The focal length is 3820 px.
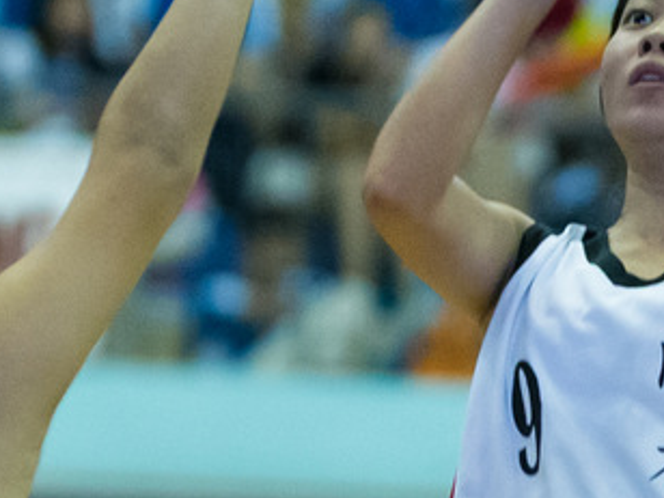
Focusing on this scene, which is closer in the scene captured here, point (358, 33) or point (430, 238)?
point (430, 238)

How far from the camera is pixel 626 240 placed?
5.95 meters

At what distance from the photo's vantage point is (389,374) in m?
15.2

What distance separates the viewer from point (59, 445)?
51.3ft

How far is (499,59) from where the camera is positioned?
5.90m

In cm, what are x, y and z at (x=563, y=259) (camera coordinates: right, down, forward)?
(36, 2, 594)

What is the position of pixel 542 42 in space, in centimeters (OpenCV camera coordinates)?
(94, -93, 1718)

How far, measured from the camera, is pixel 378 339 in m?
15.1

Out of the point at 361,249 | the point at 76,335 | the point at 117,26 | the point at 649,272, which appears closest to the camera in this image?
the point at 76,335

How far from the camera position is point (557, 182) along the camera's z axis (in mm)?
14456

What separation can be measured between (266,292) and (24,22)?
13.3 feet

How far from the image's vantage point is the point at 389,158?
5904mm

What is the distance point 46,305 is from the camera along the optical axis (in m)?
4.78

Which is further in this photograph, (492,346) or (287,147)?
(287,147)

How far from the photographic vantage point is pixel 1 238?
15286 mm

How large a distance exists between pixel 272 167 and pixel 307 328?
2.15 ft

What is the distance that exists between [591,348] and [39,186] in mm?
9834

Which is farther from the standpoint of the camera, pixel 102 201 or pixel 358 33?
pixel 358 33

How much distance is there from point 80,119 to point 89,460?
1.40 meters

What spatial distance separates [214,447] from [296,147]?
4.24ft

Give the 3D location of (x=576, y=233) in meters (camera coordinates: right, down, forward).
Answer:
(0.39, -0.02, 6.09)

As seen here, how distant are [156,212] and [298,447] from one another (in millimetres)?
10474

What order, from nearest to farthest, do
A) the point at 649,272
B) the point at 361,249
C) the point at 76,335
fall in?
the point at 76,335
the point at 649,272
the point at 361,249
